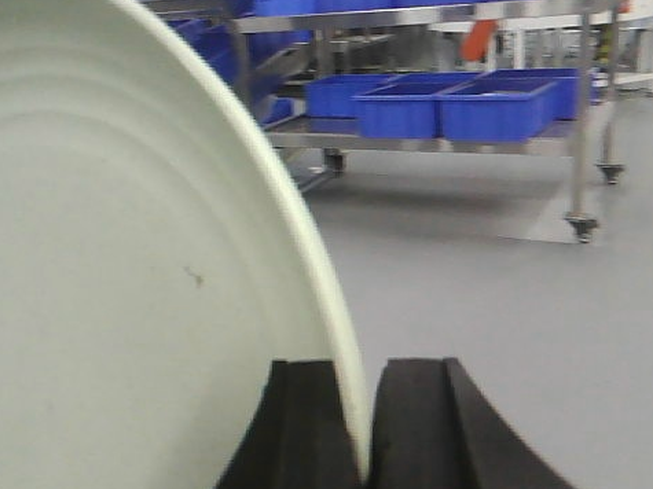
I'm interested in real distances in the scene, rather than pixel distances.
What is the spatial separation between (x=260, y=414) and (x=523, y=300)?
2129 mm

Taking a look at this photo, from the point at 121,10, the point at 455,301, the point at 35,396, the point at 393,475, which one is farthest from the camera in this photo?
the point at 455,301

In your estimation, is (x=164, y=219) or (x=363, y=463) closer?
(x=363, y=463)

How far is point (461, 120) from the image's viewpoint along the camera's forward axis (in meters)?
2.366

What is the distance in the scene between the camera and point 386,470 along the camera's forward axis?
0.288 ft

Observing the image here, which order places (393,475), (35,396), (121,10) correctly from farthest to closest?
(35,396)
(121,10)
(393,475)

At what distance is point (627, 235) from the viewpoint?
7.935 ft

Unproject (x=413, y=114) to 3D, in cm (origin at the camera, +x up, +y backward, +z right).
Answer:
(47.7, -245.9, 31.7)

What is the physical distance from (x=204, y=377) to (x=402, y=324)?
6.523ft

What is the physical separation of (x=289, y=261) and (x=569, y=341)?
1.921 m

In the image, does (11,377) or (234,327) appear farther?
(11,377)

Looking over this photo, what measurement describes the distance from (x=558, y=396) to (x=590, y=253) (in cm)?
78.5

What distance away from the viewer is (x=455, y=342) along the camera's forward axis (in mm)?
1979

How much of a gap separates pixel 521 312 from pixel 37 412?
2010mm

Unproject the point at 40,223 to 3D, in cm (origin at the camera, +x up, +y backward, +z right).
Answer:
(0.5, -16.8, -6.8)

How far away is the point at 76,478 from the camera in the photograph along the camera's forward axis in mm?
174

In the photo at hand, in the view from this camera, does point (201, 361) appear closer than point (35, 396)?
Yes

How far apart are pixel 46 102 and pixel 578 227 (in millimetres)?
2398

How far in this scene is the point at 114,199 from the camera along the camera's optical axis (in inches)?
6.18

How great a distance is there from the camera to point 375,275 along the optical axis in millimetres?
2429

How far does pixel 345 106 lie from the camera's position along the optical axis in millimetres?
2813

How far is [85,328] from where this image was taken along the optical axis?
16.8 cm

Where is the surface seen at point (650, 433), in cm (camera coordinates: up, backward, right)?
(-43.6, -155.0, 74.6)
